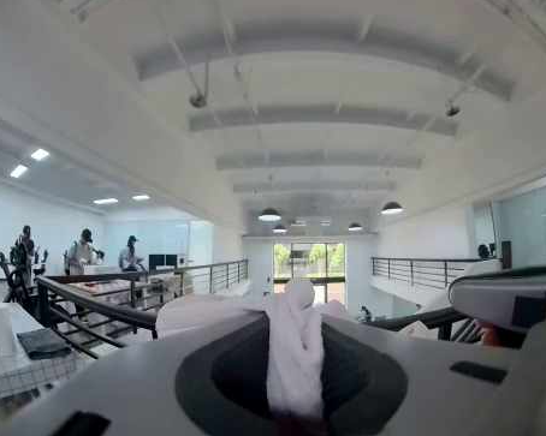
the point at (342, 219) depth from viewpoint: 6957 millimeters.
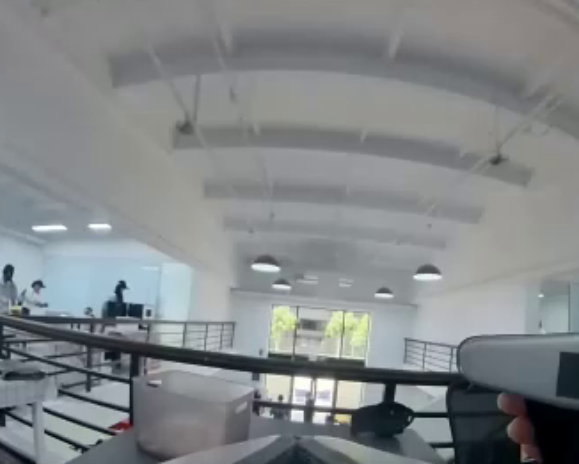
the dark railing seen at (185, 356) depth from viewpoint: 1243 millimeters.
